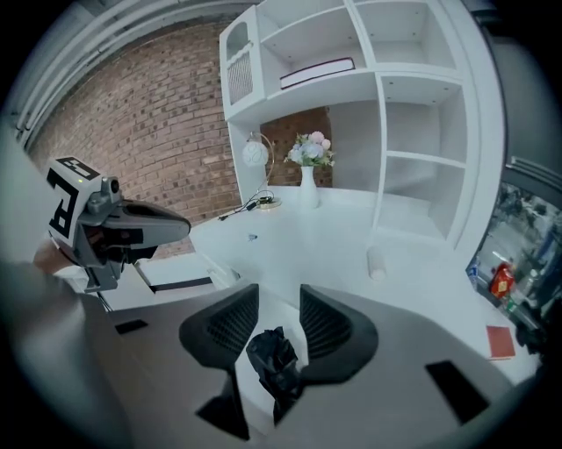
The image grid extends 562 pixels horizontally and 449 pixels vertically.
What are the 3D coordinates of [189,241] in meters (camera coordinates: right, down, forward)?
(-0.818, 0.165, 1.027)

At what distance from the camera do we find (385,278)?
9.04 inches

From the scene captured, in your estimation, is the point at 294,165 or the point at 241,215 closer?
the point at 241,215

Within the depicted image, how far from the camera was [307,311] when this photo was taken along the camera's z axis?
96 mm

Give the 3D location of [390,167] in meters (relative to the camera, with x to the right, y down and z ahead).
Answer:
(0.587, -0.304, 0.572)

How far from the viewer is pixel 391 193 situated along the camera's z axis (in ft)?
1.966

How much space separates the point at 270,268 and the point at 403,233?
43.6 centimetres

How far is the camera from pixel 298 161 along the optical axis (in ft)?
1.817

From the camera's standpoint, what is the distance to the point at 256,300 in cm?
10.5

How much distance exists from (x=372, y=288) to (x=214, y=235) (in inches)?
20.84

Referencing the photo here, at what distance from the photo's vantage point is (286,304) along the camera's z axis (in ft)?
0.744

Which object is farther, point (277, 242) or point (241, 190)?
point (241, 190)

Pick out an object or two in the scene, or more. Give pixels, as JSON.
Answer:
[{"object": "umbrella", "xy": [274, 356]}]

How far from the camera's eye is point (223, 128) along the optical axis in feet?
2.527

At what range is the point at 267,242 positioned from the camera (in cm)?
40.8

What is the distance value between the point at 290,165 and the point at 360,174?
532 millimetres

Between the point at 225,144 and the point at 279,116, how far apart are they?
434mm

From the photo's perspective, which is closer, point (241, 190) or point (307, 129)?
point (241, 190)
